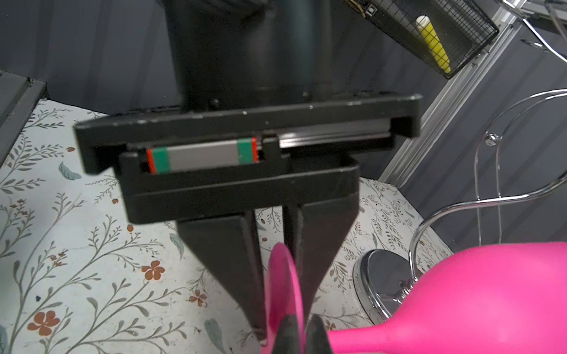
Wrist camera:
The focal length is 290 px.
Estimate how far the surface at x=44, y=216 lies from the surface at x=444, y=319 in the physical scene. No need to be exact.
31 centimeters.
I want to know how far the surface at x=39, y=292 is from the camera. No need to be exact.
22 centimeters.
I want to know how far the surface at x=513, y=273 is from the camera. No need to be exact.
12 centimeters.
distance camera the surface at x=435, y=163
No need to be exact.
71 centimeters.
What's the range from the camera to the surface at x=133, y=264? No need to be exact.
27 centimeters.
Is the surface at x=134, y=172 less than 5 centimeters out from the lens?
No.
